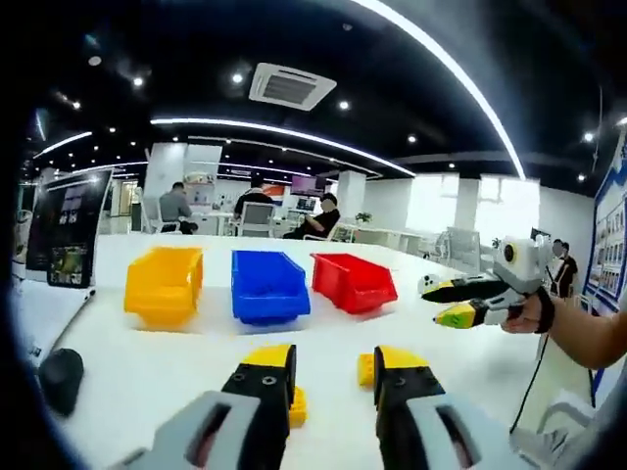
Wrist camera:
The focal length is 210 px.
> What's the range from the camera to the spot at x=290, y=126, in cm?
Approximately 350.3 cm.
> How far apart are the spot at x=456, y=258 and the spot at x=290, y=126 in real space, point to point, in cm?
Just about 371.9 cm.
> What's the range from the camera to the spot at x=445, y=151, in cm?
The spot at x=445, y=151 sits about 349.1 cm away.
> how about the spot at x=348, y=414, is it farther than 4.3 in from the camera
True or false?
true
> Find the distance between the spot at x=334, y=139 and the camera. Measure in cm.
Roughly 404.4 cm from the viewpoint.
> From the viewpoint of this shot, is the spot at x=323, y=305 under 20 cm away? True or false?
false
